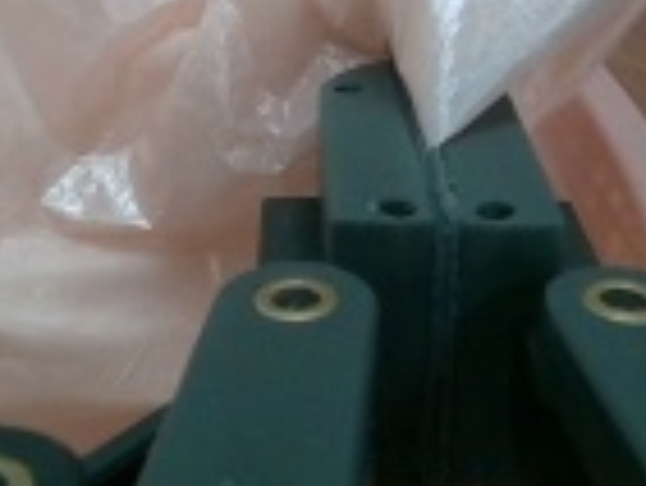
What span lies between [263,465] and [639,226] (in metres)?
0.12

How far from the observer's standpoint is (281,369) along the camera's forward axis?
0.07 metres

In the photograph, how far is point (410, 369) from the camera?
89mm

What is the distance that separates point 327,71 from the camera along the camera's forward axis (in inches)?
5.08

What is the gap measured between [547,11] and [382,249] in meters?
0.04

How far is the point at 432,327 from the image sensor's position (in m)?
0.09

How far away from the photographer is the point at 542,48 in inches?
4.43

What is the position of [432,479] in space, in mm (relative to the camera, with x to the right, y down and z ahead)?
(10, 22, 93)

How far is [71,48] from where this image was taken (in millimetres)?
134

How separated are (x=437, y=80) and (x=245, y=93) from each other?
3.2 cm

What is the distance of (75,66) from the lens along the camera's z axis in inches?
5.26

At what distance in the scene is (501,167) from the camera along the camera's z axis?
0.10 m

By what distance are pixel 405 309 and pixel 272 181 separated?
47mm

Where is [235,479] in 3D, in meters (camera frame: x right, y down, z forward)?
(-0.005, 0.014, 0.059)

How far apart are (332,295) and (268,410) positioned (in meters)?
0.01

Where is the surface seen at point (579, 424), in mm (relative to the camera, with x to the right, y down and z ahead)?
(18, 12, 69)

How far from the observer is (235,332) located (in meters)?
0.07
